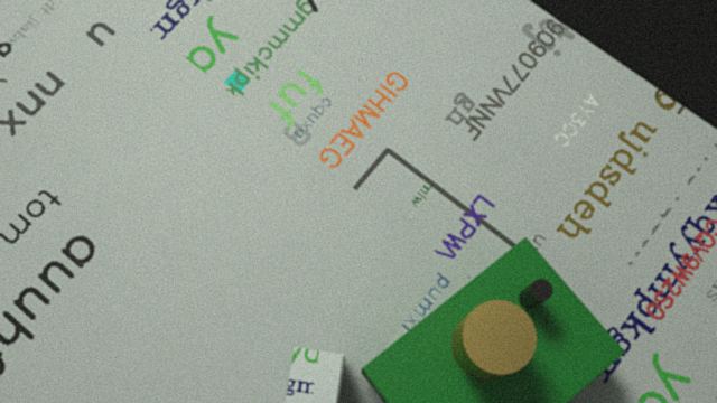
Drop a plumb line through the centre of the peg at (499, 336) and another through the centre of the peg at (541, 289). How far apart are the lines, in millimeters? 31 mm
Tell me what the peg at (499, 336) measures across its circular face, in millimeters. 30 mm
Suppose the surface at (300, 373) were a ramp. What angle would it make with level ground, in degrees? 0°
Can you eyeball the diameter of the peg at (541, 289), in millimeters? 10 mm
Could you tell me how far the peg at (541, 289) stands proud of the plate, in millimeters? 26 mm
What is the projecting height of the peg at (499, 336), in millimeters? 40 mm
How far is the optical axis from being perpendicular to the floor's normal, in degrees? 74°
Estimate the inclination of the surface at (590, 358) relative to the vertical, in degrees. 90°
